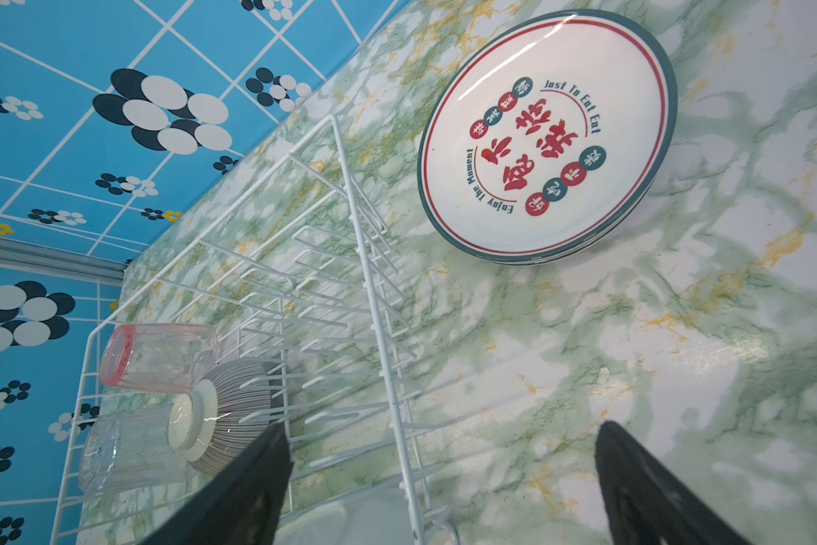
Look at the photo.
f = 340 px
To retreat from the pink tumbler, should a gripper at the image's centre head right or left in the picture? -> right
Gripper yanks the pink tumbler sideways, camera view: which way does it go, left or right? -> right
